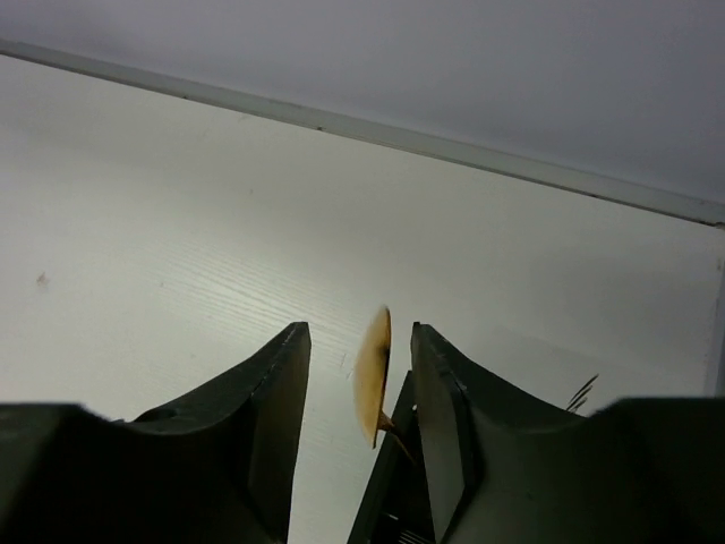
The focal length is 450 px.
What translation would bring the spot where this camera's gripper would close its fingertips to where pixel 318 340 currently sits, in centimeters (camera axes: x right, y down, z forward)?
(-3.6, 4.3, 25.5)

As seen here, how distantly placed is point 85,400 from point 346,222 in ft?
0.980

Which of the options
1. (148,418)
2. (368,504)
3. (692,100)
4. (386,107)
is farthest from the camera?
(386,107)

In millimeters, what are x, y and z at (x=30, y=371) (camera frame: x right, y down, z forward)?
(-324, 100, 435)

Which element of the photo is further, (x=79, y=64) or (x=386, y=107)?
(x=79, y=64)

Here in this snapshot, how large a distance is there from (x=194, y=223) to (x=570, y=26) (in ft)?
1.242

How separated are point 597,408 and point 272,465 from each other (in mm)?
341

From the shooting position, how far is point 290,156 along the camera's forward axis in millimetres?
481

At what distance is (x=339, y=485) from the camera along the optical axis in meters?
0.358

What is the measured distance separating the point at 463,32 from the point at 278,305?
280 mm

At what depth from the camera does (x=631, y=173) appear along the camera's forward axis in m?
0.415

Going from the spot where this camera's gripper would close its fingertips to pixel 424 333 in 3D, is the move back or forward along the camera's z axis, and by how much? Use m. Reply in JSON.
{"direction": "back", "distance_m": 0.020}

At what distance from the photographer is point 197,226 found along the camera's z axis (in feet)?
1.532

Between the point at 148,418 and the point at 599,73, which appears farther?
the point at 599,73

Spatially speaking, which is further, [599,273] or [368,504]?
[599,273]

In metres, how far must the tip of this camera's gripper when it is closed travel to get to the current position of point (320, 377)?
0.256

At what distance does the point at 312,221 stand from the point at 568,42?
0.865ft

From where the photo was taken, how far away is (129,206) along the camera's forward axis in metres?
0.489

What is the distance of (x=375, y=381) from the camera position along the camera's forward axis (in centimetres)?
20.8

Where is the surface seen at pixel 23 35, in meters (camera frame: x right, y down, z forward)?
(-0.472, -0.330, 0.621)

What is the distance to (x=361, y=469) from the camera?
0.360m

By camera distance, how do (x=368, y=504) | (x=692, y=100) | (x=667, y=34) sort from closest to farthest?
(x=368, y=504), (x=667, y=34), (x=692, y=100)

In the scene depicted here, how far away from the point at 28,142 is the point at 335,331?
18.36 inches

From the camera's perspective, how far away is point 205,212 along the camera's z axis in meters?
0.471

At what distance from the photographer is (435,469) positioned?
0.314ft

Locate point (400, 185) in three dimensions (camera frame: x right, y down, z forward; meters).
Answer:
(0.042, -0.085, 0.448)

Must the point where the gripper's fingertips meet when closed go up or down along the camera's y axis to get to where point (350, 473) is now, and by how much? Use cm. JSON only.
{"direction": "down", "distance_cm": 14.4}
